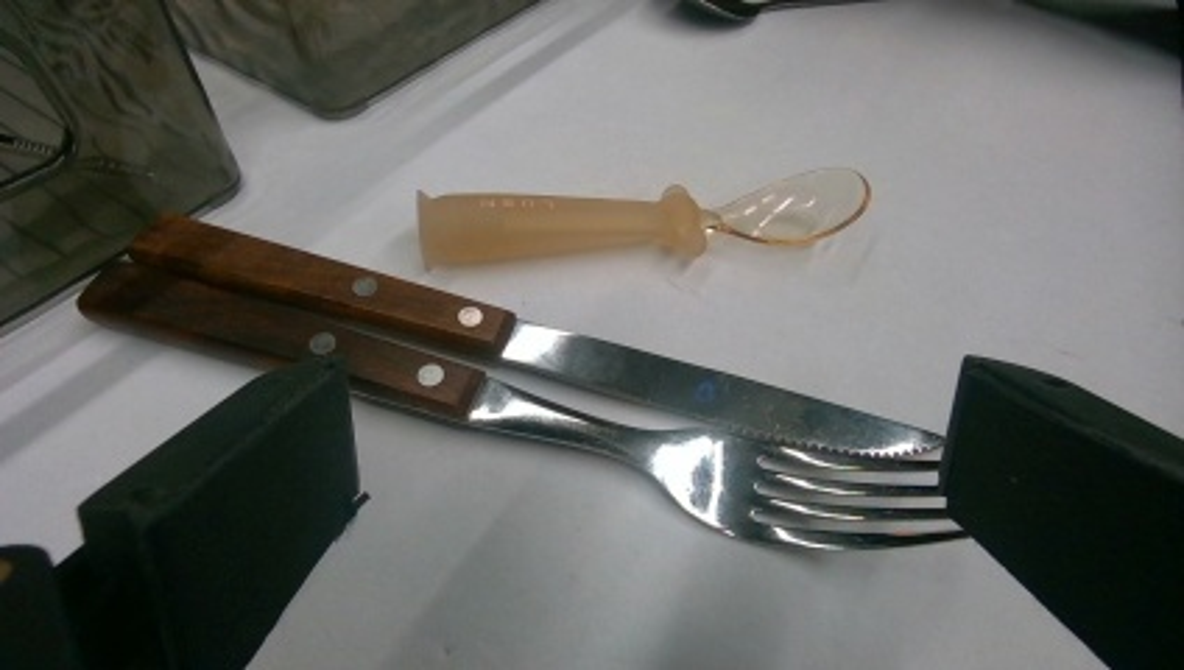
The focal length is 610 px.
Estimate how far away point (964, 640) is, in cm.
11.7
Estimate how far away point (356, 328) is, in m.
0.14
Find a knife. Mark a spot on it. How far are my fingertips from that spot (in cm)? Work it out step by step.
Where the fingertips would meet: pixel (647, 369), depth ≈ 11.2 cm
Knife: pixel (227, 258), depth ≈ 14.8 cm
Forward = object depth − fingertip depth = 14.8 − 11.2 = 3.6 cm
Right of the fingertips ≈ -10.0 cm
Down from the fingertips ≈ -2.5 cm
Straight-line distance = √(forward² + right² + down²) = √(3.6² + (-10.0)² + (-2.5)²) = 10.9 cm
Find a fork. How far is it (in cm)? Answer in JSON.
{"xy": [777, 495], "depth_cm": 13.1}
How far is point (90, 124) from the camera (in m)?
0.14
